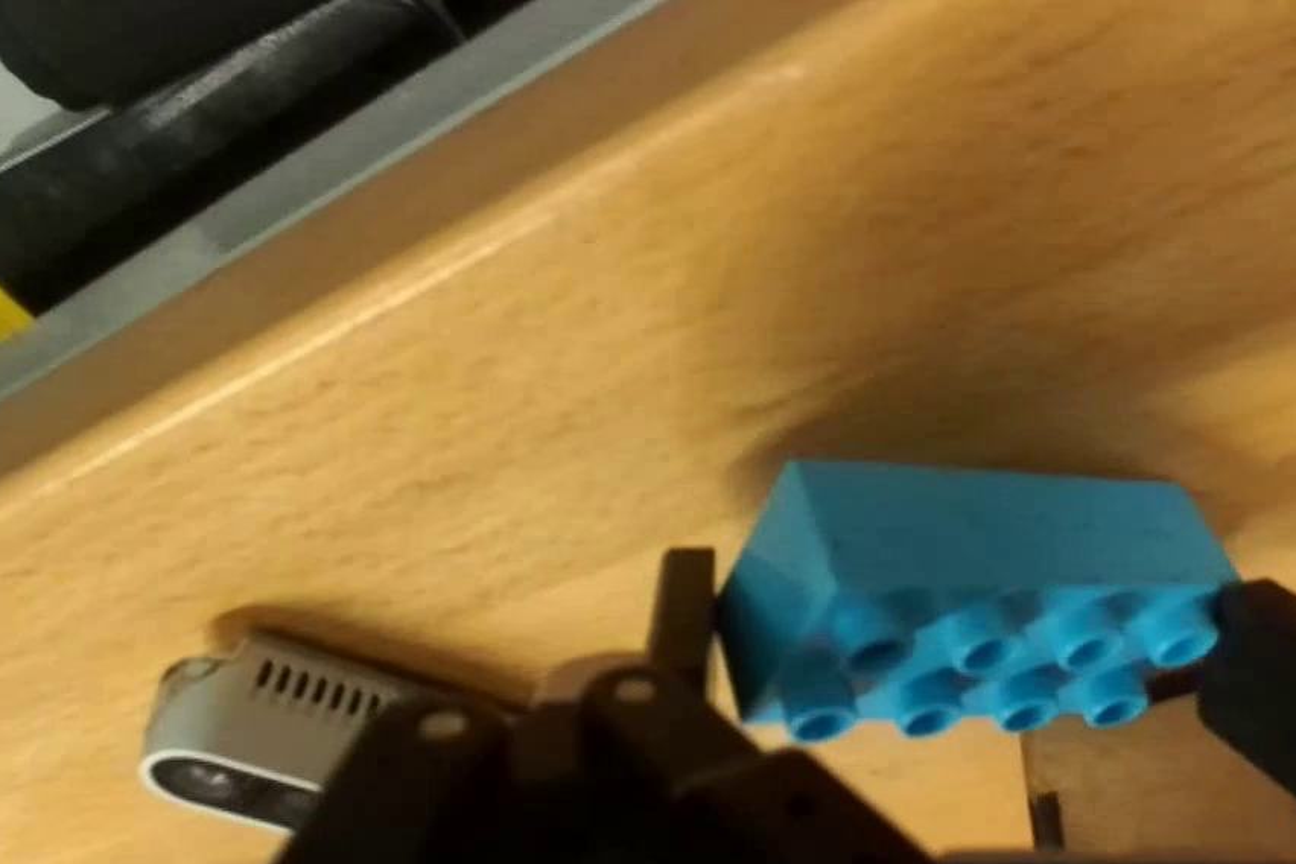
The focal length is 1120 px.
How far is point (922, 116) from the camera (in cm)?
12.1
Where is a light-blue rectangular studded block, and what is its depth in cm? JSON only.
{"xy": [945, 595], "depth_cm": 13.3}
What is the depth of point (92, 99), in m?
0.254
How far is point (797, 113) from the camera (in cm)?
12.1
